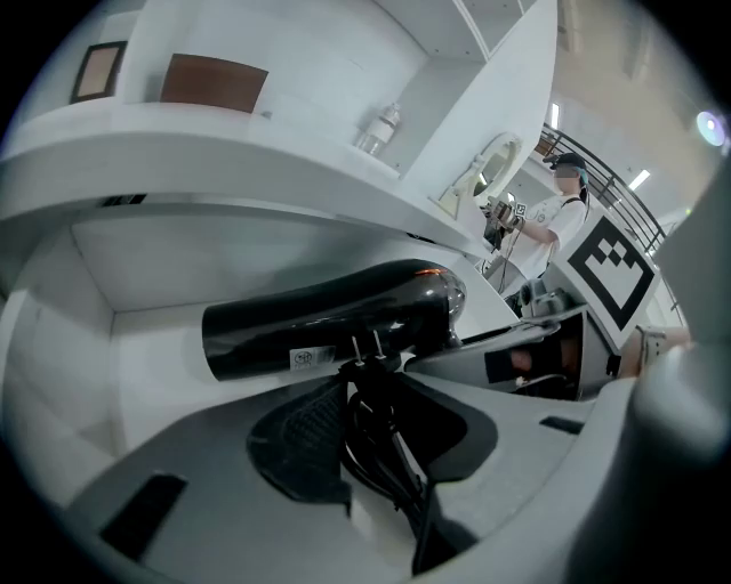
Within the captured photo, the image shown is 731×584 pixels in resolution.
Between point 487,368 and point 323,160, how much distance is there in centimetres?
12.9

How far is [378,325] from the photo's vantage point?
4.62 inches

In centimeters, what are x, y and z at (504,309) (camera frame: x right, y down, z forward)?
(30.5, 4.2, 32.6)

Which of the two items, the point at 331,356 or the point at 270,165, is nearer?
the point at 270,165

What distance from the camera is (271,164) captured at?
0.115 ft

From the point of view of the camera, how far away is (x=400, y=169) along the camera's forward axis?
0.495 meters

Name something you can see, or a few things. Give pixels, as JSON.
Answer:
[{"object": "cord", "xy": [383, 451]}]

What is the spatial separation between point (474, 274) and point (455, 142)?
0.887 metres

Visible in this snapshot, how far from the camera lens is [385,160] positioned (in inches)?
20.64

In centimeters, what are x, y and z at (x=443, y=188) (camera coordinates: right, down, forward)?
(51.4, -69.1, 100.8)

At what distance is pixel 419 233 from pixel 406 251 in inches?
4.92

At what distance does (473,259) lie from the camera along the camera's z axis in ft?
1.260

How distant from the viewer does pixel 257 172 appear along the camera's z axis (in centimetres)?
3.5

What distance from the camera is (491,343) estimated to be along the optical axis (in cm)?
9.2

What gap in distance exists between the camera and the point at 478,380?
0.090 m

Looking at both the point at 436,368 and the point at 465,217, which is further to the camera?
the point at 465,217

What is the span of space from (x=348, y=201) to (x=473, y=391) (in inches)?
3.62

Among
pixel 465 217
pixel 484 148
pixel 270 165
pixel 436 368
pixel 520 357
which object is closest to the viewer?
pixel 270 165
